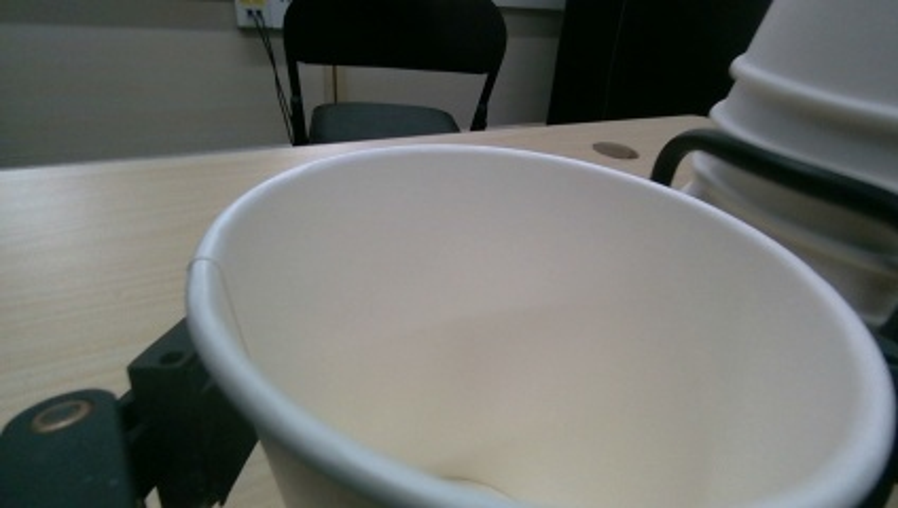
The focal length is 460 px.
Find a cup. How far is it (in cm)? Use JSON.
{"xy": [551, 318], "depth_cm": 12.0}
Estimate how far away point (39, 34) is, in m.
1.09
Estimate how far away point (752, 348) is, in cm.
8.1
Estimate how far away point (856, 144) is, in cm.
9.7
